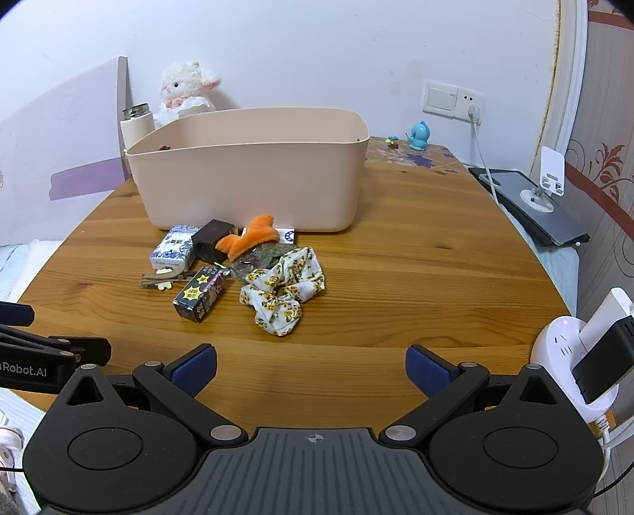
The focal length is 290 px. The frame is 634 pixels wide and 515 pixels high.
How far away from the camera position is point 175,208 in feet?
1.059

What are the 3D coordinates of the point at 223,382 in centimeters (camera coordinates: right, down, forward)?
(-7.1, 8.0, 21.2)

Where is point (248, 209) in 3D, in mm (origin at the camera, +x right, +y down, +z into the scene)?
(-74, -77, 321)

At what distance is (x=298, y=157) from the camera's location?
0.281 meters

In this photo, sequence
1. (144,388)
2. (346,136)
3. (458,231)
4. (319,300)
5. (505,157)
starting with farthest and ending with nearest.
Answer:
1. (505,157)
2. (346,136)
3. (458,231)
4. (319,300)
5. (144,388)

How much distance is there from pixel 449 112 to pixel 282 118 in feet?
1.519

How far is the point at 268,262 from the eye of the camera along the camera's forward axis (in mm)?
271

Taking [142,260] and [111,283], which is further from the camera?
[142,260]

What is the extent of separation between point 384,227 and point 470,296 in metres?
0.143

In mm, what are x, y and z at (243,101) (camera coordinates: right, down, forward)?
(-179, -447, 635)

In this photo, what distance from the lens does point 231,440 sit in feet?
0.180

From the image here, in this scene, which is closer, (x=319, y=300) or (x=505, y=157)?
(x=319, y=300)

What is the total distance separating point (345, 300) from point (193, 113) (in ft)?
1.797

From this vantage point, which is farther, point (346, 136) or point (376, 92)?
point (376, 92)

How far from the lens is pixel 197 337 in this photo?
24.1cm

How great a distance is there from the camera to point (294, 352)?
0.769 feet

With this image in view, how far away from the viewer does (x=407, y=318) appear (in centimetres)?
26.2

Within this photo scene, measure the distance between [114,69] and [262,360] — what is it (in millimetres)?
825

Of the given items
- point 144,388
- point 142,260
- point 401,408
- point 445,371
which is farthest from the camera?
point 142,260

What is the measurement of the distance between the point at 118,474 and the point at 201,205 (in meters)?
0.320

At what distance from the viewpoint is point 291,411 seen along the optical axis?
19.6cm

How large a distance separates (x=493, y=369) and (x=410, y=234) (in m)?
0.200

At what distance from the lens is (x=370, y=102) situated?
62.7cm
